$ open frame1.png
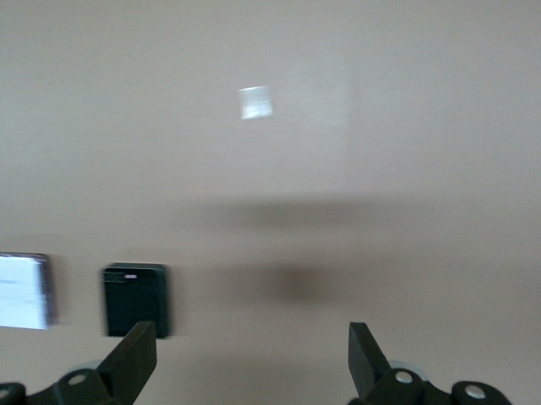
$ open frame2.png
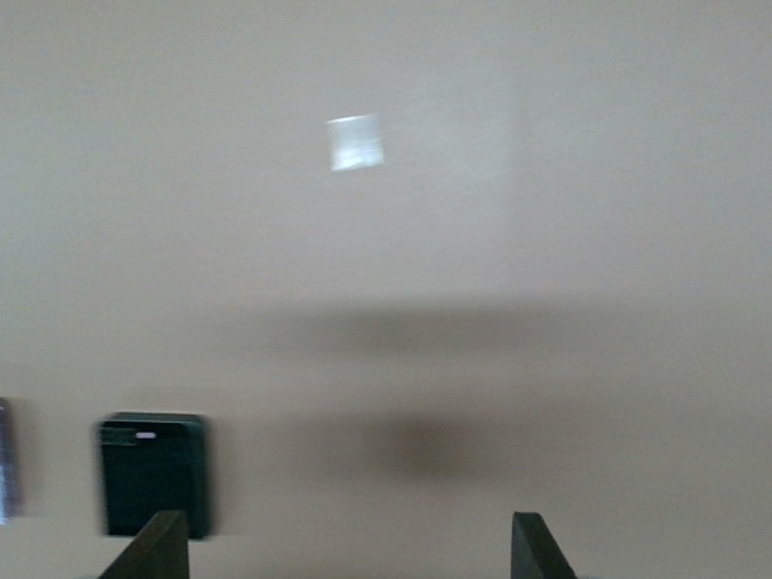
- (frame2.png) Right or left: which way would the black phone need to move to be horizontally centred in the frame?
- Right
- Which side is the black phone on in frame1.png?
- Left
